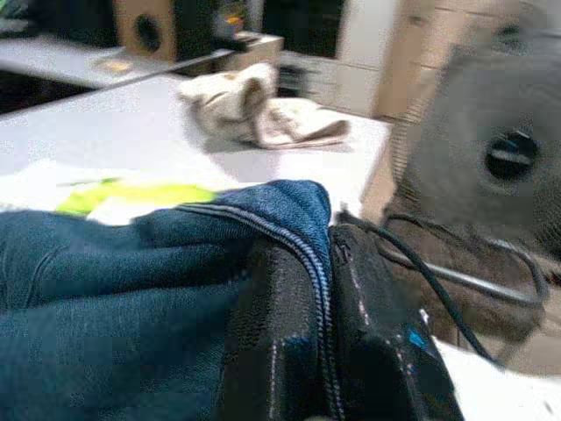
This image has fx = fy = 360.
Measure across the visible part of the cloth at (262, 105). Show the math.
Physical size ≈ 34.5 cm
Opposite edges: (181, 86), (348, 125)
Size in the image = sqrt((348 - 181)^2 + (125 - 86)^2) = 171 px
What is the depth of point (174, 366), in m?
0.094
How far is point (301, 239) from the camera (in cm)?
7.6
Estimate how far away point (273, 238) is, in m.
0.078
